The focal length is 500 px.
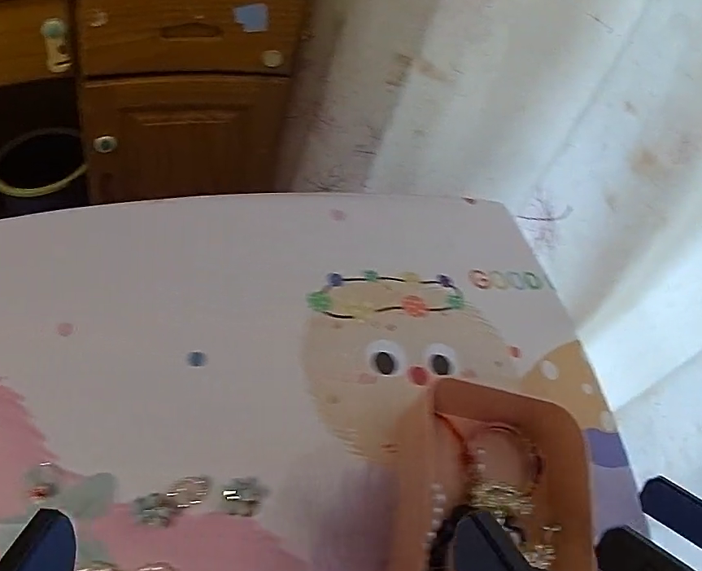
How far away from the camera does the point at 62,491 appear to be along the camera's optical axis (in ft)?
0.75

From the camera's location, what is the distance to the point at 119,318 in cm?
30.7

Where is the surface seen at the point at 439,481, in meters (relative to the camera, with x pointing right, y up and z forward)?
(0.061, -0.123, 0.302)

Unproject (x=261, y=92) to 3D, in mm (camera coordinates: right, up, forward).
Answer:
(-135, 327, 788)

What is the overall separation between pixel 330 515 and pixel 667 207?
33.9 cm

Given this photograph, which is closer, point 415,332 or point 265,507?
point 265,507

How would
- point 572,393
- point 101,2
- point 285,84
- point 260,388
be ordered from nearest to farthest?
point 260,388, point 572,393, point 101,2, point 285,84

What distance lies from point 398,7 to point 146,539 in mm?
549

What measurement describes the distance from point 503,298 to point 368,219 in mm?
137

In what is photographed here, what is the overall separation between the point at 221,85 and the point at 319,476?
66.6 centimetres

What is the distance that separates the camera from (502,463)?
326 millimetres

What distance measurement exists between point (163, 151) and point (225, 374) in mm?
635

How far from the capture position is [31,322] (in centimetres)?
28.4

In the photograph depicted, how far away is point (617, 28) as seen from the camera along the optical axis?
0.36m

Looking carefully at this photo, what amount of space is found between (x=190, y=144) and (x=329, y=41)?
309 mm

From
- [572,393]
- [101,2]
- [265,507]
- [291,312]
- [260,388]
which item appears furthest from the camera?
[101,2]

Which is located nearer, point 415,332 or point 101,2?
point 415,332

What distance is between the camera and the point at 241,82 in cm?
76.0

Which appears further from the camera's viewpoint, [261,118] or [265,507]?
[261,118]

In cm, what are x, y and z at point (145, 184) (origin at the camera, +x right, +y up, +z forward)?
(-36.6, 19.7, 85.3)

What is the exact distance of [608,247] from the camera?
0.39m

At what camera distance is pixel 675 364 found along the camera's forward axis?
1.096 feet

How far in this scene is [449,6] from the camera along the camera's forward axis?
1.345ft
